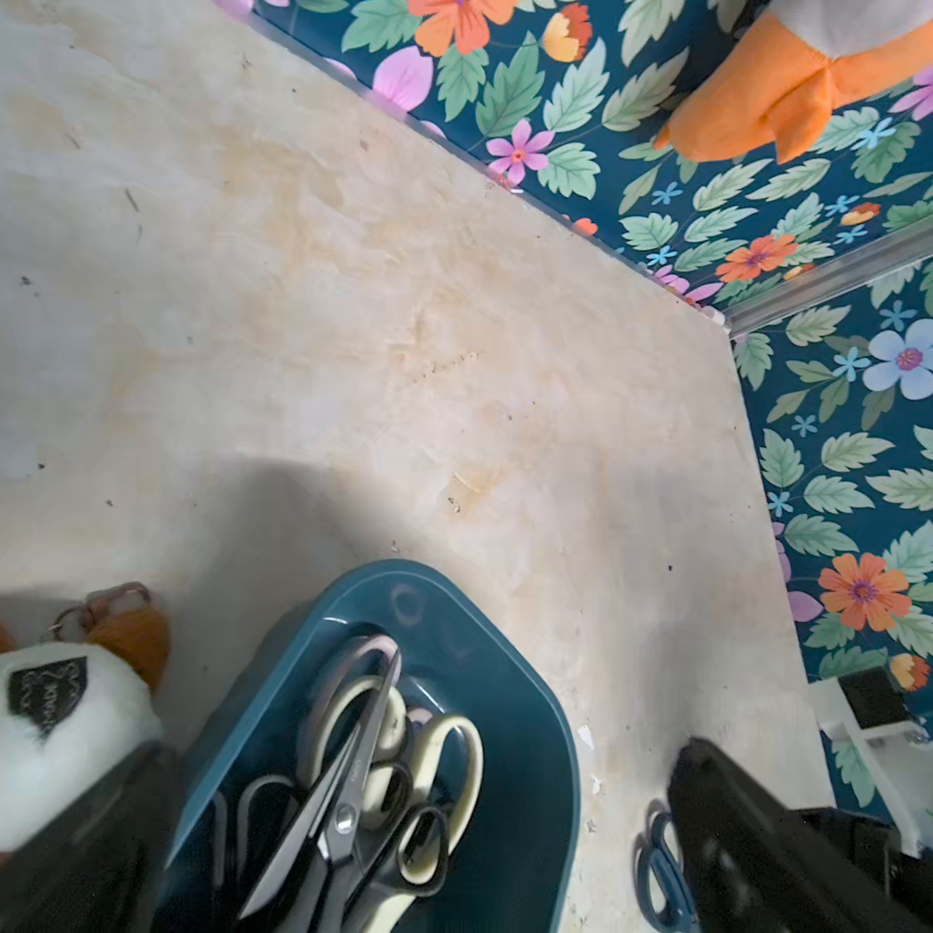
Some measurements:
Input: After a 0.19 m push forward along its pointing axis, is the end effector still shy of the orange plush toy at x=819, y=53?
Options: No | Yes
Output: Yes
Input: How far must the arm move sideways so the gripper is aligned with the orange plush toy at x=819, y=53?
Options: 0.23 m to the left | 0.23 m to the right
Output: 0.23 m to the right
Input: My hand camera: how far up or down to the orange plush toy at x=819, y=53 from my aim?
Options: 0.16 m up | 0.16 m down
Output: 0.16 m up
